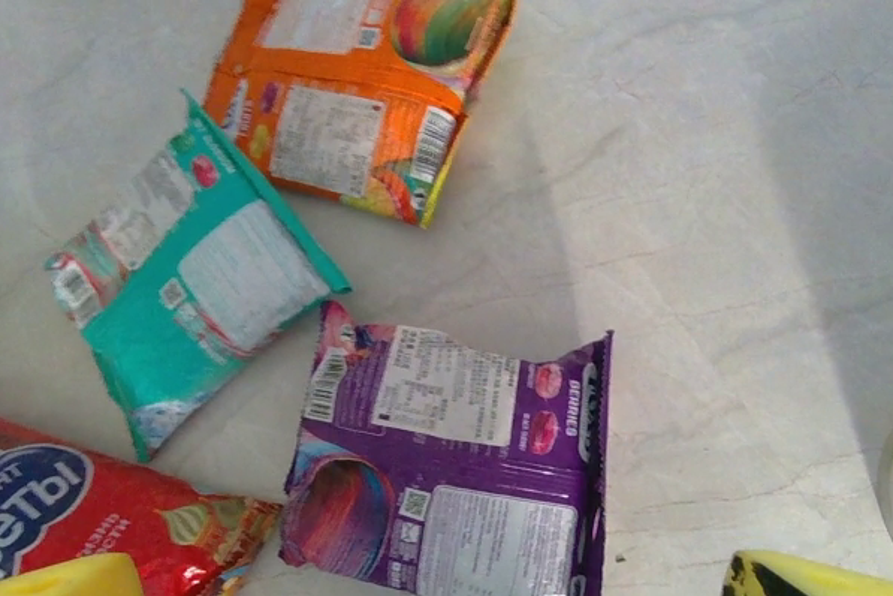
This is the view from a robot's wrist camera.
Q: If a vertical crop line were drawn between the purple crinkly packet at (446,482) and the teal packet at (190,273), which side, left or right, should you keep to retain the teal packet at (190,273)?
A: left
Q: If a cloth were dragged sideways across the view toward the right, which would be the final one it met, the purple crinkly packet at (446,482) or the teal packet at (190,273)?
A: the purple crinkly packet
